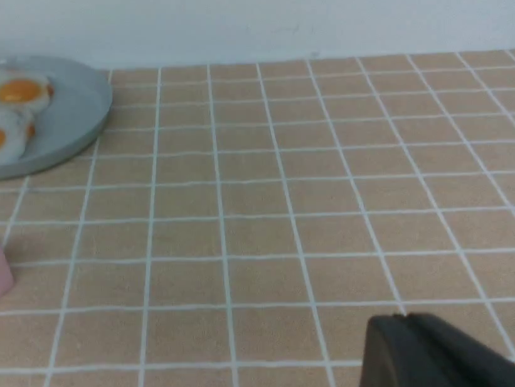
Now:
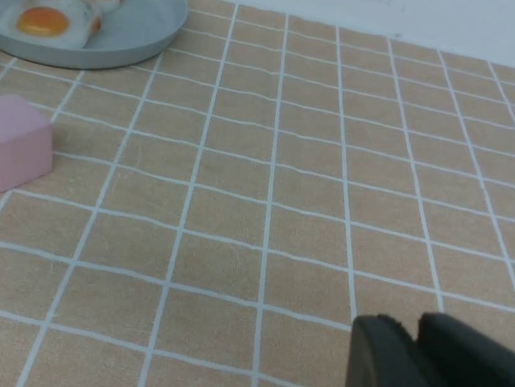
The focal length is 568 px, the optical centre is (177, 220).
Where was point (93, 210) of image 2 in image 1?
[60, 313]
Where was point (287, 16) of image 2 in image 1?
[208, 66]
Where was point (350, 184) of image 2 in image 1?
[297, 217]
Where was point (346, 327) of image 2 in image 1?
[320, 362]
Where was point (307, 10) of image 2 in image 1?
[226, 55]
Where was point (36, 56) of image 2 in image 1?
out of view
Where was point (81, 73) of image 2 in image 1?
[27, 179]
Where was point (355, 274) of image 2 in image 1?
[317, 307]
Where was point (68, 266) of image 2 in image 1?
[45, 375]
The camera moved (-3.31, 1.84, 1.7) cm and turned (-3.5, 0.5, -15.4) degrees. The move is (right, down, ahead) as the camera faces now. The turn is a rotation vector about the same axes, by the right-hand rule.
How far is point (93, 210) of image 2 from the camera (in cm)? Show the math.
Same point in image 1: (60, 313)
Lens distortion: small
With the camera's turn undone = (60, 313) rotated by (3.5, -0.5, 15.4) degrees = (40, 243)
Parallax in x = 40 - 93 = -53 px
Pixels from centre = 40 - 177 = -137 px
Depth = (focal length * move right - pixels from centre * move ahead) / parallax = (568 * (-3.31) - (-137) * 1.7) / (-53) = (-1880.08 - (-232.9)) / (-53) = -1647.18 / (-53) = 31.1 cm
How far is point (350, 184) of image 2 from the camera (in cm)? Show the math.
Same point in image 1: (297, 217)
Lens distortion: small
With the camera's turn undone = (297, 217) rotated by (3.5, -0.5, 15.4) degrees = (293, 214)
Parallax in x = 293 - 350 = -57 px
Pixels from centre = 293 - 177 = 116 px
Depth = (focal length * move right - pixels from centre * move ahead) / parallax = (568 * (-3.31) - 116 * 1.7) / (-57) = (-1880.08 - 197.2) / (-57) = -2077.28 / (-57) = 36.4 cm
